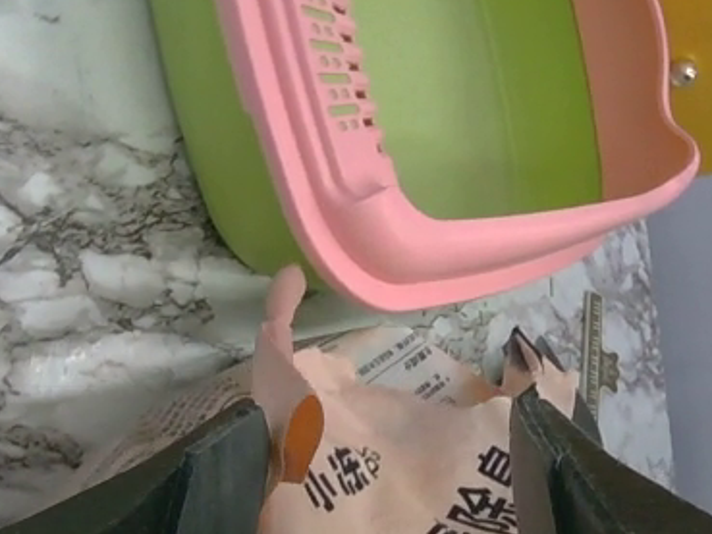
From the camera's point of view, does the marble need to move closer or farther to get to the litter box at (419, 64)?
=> farther
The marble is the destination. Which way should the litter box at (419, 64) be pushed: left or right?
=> left
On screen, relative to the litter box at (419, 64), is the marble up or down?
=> down
